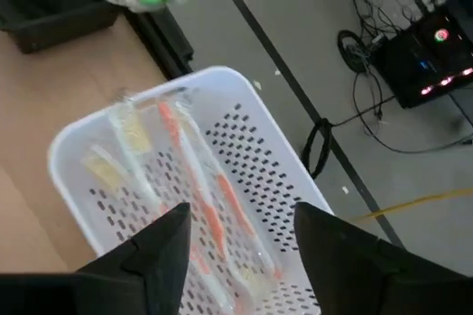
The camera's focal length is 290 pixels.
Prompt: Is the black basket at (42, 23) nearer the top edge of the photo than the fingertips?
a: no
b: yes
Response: b: yes

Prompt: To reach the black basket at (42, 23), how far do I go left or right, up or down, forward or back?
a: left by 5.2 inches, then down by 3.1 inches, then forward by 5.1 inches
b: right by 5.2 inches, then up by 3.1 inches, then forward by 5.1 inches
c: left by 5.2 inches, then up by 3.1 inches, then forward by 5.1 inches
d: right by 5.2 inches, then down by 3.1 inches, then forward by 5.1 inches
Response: c: left by 5.2 inches, then up by 3.1 inches, then forward by 5.1 inches

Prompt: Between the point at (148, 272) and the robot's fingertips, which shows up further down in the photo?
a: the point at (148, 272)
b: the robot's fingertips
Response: a: the point at (148, 272)

